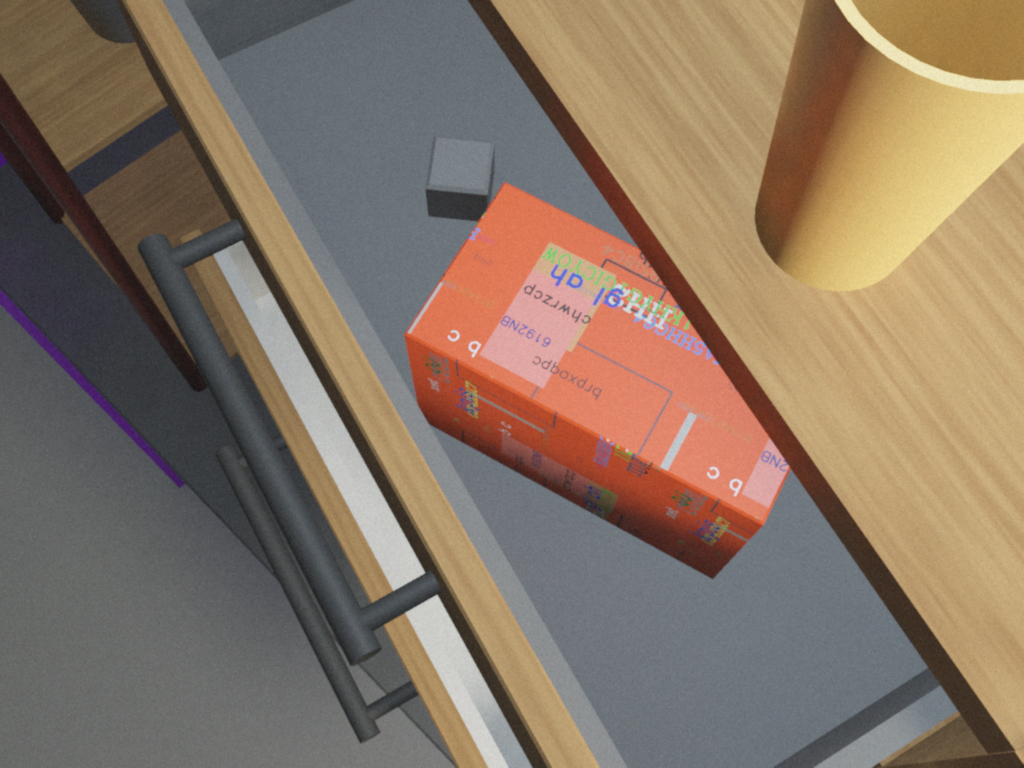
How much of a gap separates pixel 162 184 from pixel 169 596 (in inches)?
33.88

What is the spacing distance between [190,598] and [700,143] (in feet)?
4.718

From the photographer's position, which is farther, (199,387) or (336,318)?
(199,387)

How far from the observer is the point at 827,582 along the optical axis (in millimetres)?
393

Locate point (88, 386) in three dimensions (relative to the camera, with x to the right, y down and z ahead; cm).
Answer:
(-49.4, 0.3, 129.1)

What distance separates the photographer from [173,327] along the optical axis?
2.919 feet

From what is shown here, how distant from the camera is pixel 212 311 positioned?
2.938 ft

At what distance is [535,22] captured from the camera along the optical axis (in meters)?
0.357

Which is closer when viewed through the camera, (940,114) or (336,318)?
(940,114)

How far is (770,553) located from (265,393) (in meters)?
0.270

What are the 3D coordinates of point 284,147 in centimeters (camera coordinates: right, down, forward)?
(-9.3, -9.7, 45.5)

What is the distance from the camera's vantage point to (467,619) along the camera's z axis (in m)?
0.307

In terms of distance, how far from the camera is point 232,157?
1.178 feet

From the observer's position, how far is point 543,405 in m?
0.330

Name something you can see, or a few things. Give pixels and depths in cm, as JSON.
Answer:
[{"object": "block", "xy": [460, 178], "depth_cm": 42.3}]

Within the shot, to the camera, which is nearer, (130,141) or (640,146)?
(640,146)

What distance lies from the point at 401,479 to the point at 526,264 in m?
0.079

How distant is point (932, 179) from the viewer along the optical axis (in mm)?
254
